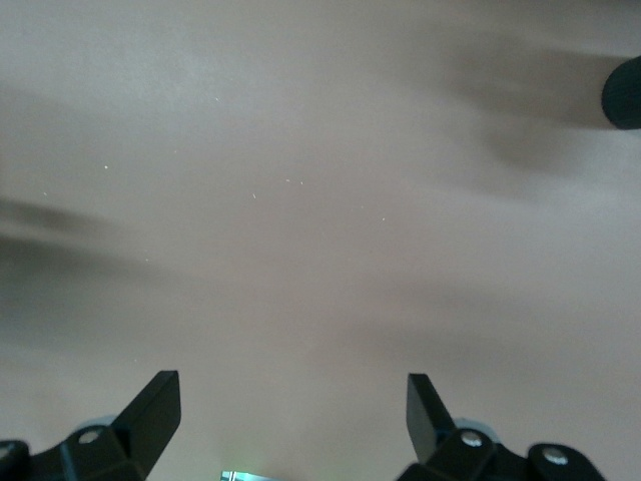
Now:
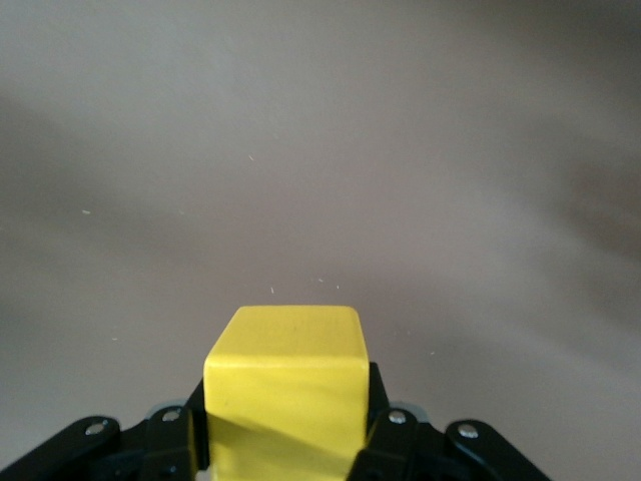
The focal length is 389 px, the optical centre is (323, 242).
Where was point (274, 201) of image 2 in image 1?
[241, 128]
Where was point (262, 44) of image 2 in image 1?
[206, 13]
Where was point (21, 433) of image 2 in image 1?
[96, 348]
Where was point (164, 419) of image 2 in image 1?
on the gripper
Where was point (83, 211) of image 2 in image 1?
[104, 168]
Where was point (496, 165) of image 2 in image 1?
[396, 65]
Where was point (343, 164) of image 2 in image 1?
[284, 89]
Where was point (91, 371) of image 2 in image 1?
[135, 289]
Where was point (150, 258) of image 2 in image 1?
[160, 192]
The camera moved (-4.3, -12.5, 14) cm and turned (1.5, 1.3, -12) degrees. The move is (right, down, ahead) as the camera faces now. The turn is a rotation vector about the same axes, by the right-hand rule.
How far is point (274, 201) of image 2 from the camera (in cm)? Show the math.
In image 1: (241, 128)
Lens distortion: small
Without the rotation = (241, 128) rotated by (-1.5, -1.3, 12) degrees = (257, 123)
Disparity in y = 123 - 201 = -78 px
Pixels from centre = 123 - 242 = -119 px
Depth = (focal length · move down - pixels from centre · move ahead) / disparity = (389 · (-12.5) - (-119) · 14) / (-78) = (-4862.5 - (-1666)) / (-78) = -3196.5 / (-78) = 41.0 cm
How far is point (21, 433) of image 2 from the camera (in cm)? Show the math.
In image 1: (96, 348)
Lens distortion: small
Without the rotation = (96, 348) rotated by (-1.5, -1.3, 12) degrees = (64, 309)
Disparity in y = 309 - 433 = -124 px
Pixels from centre = 309 - 242 = 67 px
Depth = (focal length · move down - pixels from centre · move ahead) / disparity = (389 · (-12.5) - 67 · 14) / (-124) = (-4862.5 - 938) / (-124) = -5800.5 / (-124) = 46.8 cm
